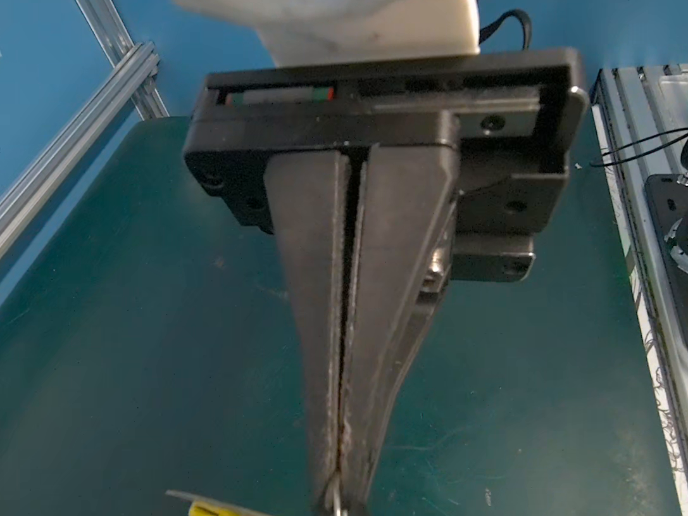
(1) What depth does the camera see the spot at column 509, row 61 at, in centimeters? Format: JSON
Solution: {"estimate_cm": 10.2}
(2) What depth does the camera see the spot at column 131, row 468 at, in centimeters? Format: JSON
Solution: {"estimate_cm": 35.8}
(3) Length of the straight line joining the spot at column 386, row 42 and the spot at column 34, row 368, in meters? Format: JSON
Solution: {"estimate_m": 0.500}
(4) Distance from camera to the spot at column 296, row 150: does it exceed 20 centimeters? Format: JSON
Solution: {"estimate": false}
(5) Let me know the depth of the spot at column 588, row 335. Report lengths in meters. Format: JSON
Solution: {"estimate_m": 0.372}
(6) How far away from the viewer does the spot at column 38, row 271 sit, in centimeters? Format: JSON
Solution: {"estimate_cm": 52.8}
